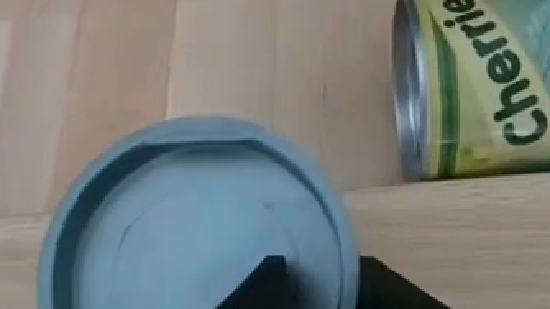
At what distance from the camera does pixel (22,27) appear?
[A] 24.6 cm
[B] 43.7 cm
[A]
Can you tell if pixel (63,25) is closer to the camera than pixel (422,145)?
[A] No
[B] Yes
[A]
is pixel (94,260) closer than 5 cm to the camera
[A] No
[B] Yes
[A]
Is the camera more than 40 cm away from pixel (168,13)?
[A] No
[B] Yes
[A]
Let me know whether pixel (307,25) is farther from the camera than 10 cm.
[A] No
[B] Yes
[B]
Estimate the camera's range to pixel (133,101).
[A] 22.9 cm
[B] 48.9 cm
[A]
